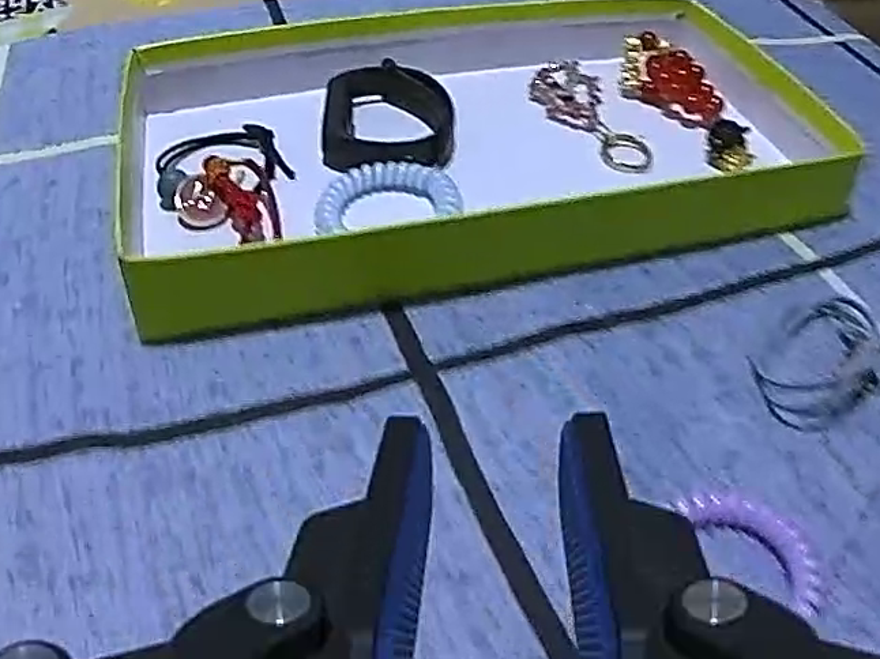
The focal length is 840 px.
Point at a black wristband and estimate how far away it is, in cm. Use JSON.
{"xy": [407, 90], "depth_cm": 35.8}
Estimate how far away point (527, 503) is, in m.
0.213
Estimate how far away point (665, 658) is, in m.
0.074
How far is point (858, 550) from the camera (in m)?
0.203
